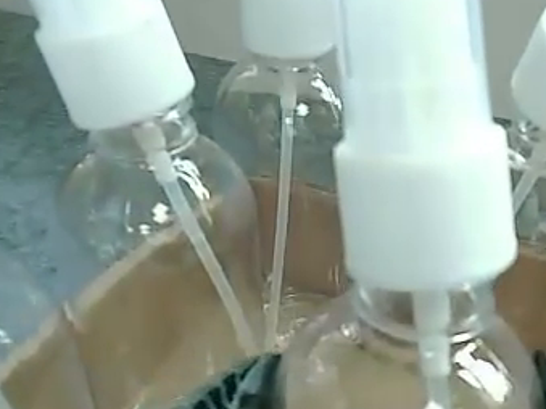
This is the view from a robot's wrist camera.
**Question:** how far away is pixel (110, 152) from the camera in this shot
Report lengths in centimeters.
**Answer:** 14.0 centimeters

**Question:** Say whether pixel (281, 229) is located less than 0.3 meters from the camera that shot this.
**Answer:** yes

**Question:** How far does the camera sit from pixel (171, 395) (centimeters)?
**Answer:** 22.0 centimeters

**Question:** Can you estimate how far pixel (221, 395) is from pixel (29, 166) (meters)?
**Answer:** 0.253 meters

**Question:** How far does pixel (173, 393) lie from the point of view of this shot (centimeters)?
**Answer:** 22.1 centimeters

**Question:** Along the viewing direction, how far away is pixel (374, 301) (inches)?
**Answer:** 3.8 inches

